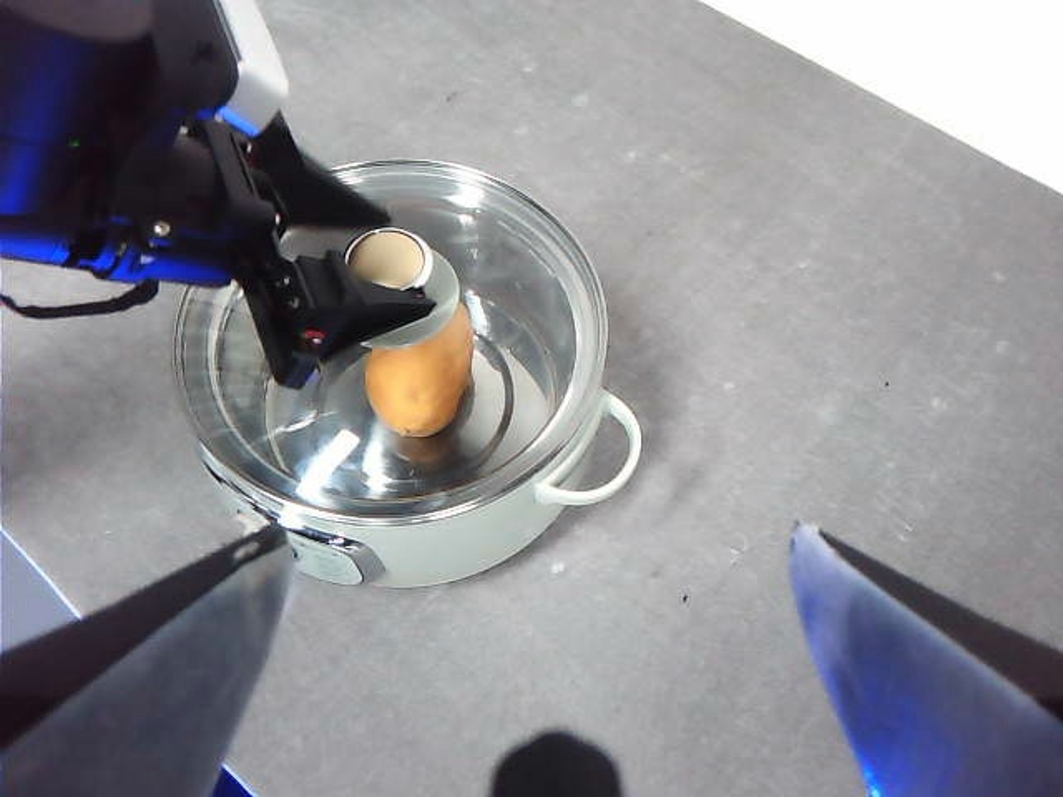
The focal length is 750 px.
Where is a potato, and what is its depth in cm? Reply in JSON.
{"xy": [416, 382], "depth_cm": 45.2}
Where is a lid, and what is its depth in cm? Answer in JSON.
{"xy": [308, 447], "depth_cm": 48.0}
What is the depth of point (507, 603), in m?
0.49
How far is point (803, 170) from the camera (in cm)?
68.3
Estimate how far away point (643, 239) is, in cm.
63.7
